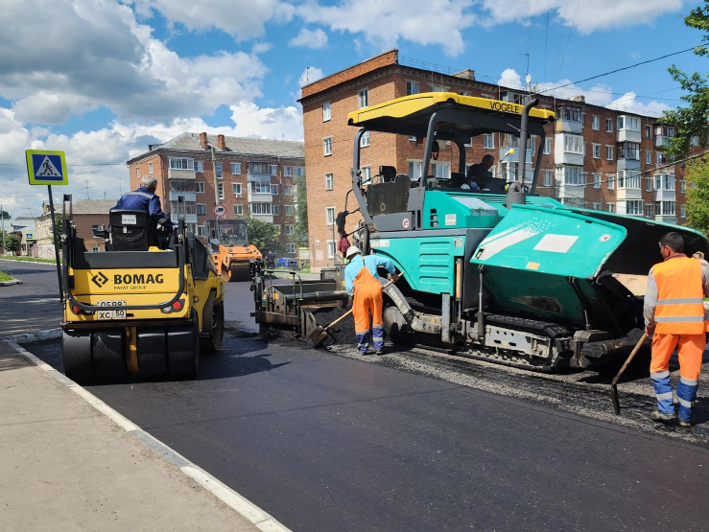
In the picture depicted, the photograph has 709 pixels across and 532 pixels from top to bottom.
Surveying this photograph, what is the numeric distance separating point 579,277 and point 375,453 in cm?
252

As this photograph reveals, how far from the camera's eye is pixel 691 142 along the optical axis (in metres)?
15.6

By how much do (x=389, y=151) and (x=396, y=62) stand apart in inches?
996

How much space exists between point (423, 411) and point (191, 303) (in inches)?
114

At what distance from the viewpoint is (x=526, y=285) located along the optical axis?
6.38m

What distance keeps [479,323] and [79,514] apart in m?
4.52

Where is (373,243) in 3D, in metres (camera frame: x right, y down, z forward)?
(0.26, -0.30, 8.48)

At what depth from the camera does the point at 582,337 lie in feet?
19.4

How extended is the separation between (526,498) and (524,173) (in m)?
4.98

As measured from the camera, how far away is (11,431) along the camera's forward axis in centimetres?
488

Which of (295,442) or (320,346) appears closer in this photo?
(295,442)

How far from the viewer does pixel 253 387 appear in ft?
21.5

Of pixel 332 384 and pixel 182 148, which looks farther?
pixel 182 148

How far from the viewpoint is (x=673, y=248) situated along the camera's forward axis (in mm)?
4883

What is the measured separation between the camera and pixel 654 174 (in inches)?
1951

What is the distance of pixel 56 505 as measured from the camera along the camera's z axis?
11.4 ft

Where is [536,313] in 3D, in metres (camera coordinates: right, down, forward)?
(1.95, 0.51, 6.64)

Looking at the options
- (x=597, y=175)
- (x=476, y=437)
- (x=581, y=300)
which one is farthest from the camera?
(x=597, y=175)

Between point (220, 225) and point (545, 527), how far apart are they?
24.9m

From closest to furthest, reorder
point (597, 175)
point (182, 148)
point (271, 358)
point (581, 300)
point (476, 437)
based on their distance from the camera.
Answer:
point (476, 437) → point (581, 300) → point (271, 358) → point (597, 175) → point (182, 148)

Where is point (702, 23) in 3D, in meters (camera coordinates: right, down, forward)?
(7.67, -5.35, 13.55)

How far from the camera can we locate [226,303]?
1617cm
